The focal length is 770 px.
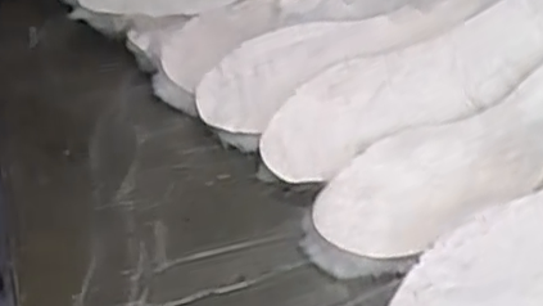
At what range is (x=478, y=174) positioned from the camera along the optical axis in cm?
49.7

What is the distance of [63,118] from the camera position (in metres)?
0.58

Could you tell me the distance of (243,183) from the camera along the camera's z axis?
20.45 inches

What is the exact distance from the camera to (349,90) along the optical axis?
0.54 m

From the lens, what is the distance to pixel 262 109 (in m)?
0.54

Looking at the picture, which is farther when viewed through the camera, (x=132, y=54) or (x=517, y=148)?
(x=132, y=54)

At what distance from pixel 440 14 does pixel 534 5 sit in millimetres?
70

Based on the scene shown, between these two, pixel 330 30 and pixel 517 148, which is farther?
pixel 330 30

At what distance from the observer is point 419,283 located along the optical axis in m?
0.43

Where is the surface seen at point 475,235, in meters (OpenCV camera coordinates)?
(0.120, 0.049, 0.450)

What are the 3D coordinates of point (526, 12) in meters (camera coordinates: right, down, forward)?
(0.193, -0.106, 0.572)

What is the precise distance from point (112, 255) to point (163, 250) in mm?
31

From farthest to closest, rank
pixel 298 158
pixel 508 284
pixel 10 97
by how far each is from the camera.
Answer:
1. pixel 10 97
2. pixel 298 158
3. pixel 508 284

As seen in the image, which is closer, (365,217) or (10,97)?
(365,217)

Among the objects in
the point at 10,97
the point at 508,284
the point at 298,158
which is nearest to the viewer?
the point at 508,284

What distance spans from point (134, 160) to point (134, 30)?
0.12 meters

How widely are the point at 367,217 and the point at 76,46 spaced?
308 millimetres

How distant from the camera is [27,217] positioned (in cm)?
50.7

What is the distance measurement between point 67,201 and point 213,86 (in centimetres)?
12.9

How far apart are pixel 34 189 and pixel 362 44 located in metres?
0.26

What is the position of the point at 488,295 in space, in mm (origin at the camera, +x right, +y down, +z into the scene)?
(122, 79, 429)

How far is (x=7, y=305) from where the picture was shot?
69.3cm

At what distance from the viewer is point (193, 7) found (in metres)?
0.62
